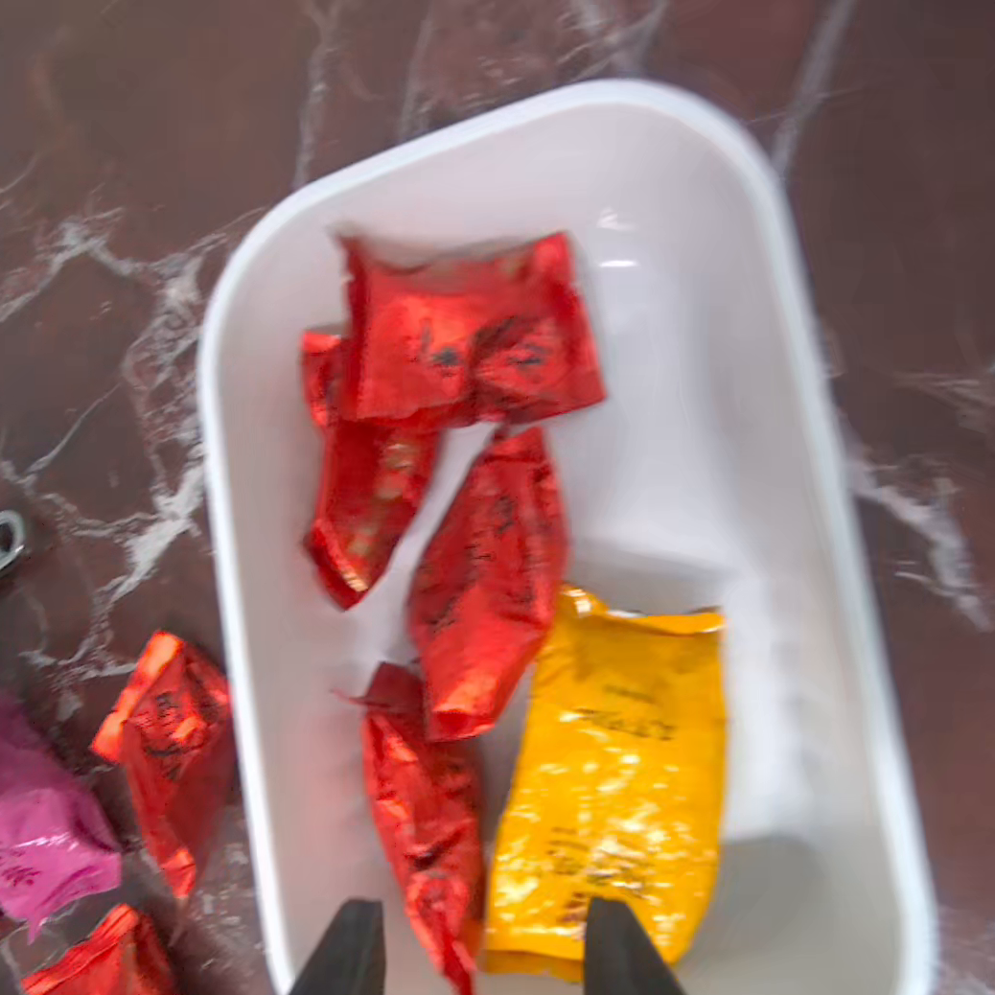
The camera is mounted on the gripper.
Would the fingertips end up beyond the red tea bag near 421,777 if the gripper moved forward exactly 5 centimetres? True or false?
False

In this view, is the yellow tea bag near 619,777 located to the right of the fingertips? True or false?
True

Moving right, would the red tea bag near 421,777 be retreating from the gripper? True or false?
False

